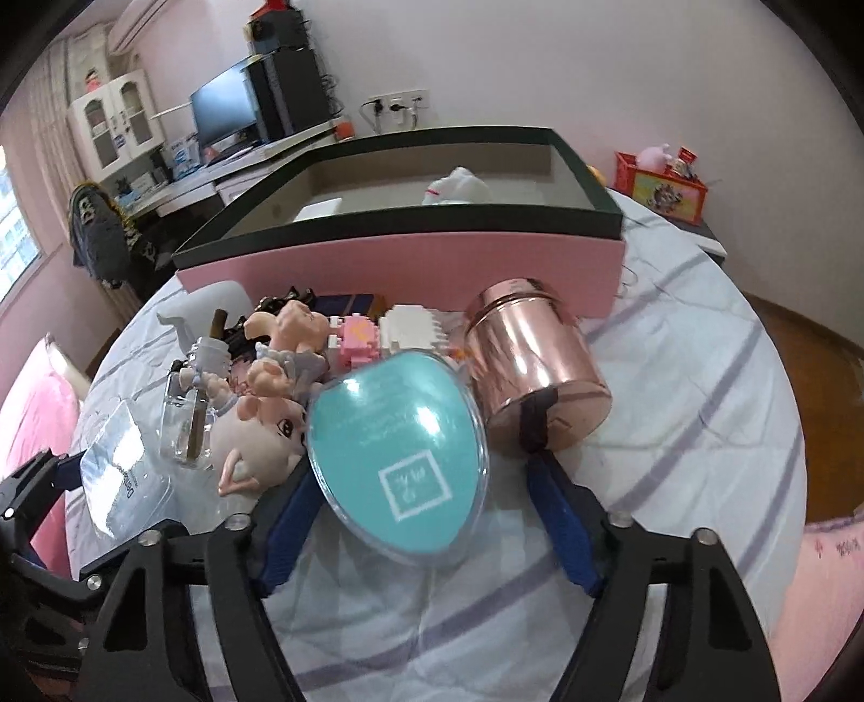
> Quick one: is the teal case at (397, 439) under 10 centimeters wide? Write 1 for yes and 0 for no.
1
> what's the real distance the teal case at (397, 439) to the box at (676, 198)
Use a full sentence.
The straight-line distance between the teal case at (397, 439) and the box at (676, 198) is 125.5 centimeters.
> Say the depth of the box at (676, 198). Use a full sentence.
The distance between the lens and the box at (676, 198) is 77.9 centimeters.
